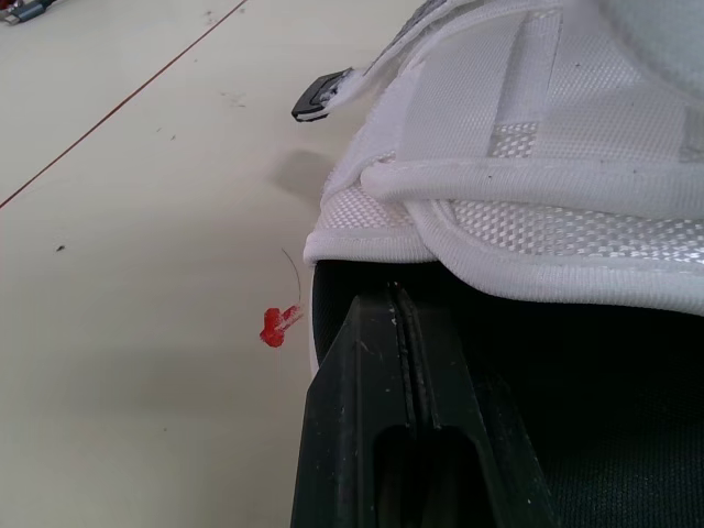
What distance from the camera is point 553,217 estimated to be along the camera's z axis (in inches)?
2.67

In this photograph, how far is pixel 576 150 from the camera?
6.7 cm

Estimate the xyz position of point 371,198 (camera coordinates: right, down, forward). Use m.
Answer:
(0.004, -0.014, 0.092)

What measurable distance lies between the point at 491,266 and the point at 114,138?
0.584 ft

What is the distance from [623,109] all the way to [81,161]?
0.613ft

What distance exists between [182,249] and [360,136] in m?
0.069

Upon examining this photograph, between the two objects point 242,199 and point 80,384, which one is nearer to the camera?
point 80,384

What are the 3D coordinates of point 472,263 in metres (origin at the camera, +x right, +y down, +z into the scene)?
(0.019, -0.001, 0.070)

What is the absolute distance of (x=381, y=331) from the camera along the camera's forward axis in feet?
0.226

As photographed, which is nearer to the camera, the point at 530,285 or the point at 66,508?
the point at 530,285

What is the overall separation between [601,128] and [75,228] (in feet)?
0.512

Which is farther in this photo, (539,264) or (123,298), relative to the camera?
(123,298)

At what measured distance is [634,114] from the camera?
0.067 m

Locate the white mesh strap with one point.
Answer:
(517, 122)

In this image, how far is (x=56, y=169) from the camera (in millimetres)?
172

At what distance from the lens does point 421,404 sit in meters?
0.059

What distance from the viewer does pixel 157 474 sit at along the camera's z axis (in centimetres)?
9.2

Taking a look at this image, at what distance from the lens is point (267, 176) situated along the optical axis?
15.8 cm
